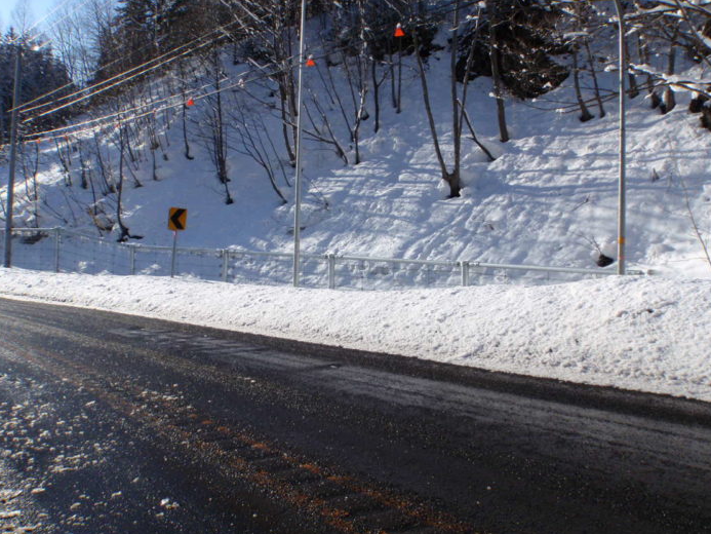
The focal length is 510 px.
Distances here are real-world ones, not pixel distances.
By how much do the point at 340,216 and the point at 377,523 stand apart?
2217 cm

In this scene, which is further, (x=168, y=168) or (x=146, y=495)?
(x=168, y=168)

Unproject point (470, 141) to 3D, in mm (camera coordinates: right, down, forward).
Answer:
(5588, -6118, 24832)

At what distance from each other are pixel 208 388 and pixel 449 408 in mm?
2495

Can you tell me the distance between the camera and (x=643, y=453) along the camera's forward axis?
12.5 feet

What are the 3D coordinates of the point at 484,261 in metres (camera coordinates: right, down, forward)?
(4.62, -0.21, 18.33)

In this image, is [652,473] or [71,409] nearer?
[652,473]

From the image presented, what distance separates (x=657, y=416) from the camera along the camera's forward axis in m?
4.64

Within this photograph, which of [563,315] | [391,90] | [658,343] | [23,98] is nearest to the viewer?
[658,343]

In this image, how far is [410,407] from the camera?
16.0 ft

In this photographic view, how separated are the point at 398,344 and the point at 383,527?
17.7 ft

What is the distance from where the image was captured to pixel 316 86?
115 feet

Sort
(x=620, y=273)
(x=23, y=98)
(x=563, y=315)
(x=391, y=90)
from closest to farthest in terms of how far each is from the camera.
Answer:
1. (x=563, y=315)
2. (x=620, y=273)
3. (x=391, y=90)
4. (x=23, y=98)

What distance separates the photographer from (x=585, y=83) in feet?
83.1

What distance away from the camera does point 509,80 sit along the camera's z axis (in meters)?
27.0

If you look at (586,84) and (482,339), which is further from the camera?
(586,84)

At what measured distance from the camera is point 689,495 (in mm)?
3147

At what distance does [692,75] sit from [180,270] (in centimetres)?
2373

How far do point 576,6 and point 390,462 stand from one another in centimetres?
1691

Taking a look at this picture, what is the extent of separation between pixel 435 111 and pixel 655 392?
82.2ft

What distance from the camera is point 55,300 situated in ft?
48.9

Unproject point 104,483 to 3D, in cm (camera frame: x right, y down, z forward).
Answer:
(-156, 134, 321)

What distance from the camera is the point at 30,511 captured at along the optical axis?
9.38 feet
